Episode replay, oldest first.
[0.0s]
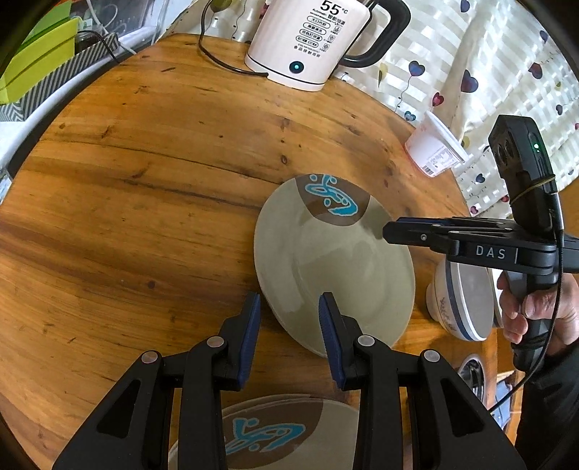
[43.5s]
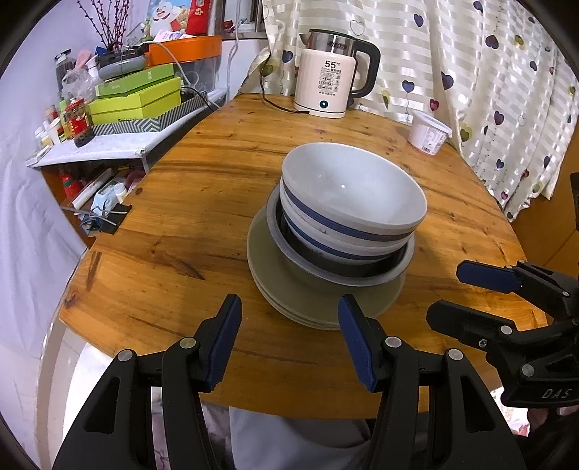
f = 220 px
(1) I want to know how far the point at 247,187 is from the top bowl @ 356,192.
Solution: ~15.3 cm.
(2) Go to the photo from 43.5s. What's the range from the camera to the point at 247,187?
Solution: ~28.1 cm.
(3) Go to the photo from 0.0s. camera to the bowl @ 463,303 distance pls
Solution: ~13.7 cm.
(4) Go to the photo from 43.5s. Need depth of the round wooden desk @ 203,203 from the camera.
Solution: ~25.7 cm.
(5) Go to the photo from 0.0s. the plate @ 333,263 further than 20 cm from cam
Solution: No.
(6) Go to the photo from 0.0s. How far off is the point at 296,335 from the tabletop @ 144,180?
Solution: ~14.8 cm.
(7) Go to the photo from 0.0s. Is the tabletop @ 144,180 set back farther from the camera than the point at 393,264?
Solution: No.
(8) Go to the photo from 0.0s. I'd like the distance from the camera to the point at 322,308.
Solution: ~10.7 cm.
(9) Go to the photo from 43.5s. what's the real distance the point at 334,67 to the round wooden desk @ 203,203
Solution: ~43.4 cm.
